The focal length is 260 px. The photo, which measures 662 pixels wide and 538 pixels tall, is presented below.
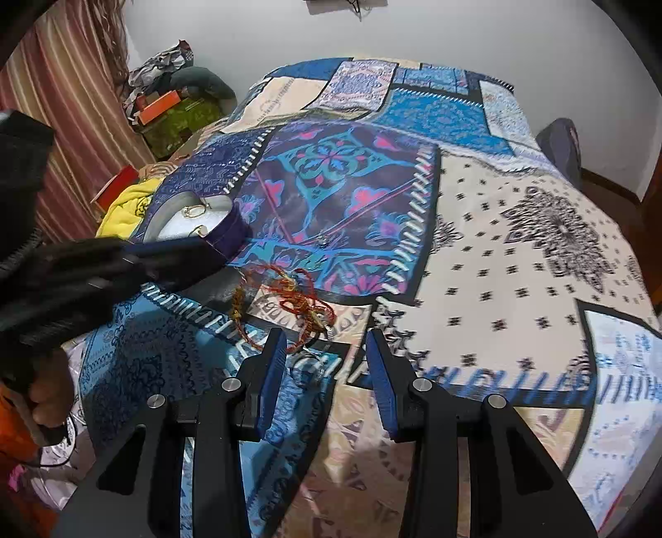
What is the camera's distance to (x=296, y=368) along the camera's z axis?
149 millimetres

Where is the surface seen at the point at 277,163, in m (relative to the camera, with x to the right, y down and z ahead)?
(-0.049, -0.120, 0.257)

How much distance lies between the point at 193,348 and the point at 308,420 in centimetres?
9.6

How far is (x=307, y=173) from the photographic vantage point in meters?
0.235

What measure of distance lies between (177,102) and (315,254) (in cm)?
166.5

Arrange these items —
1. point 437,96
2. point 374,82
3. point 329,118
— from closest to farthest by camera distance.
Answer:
1. point 329,118
2. point 437,96
3. point 374,82

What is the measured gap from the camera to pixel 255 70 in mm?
1214

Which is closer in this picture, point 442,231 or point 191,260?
point 191,260

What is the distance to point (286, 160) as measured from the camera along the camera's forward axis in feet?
0.827

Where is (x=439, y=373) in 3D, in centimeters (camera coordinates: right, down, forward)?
(5.0, 4.3, 9.6)

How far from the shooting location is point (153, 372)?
15.0 cm

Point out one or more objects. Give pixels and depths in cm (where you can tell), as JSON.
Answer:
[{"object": "brown cord", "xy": [238, 308]}, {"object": "patchwork blanket", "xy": [497, 257], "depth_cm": 12.8}]

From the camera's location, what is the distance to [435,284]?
0.468 feet

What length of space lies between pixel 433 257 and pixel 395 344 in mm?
74

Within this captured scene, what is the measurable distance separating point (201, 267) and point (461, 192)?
0.200 metres

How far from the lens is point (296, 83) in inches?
21.92

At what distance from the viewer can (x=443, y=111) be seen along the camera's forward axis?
0.416 m

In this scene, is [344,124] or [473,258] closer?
[473,258]
